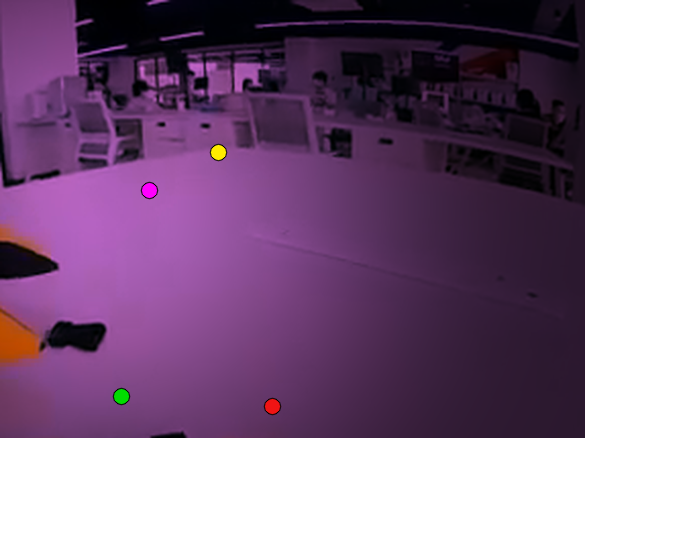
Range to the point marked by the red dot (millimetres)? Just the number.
172
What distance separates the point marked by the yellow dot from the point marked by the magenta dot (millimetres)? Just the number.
432
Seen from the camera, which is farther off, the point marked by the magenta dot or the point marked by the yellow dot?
point marked by the yellow dot
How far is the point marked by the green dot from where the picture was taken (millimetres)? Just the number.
164
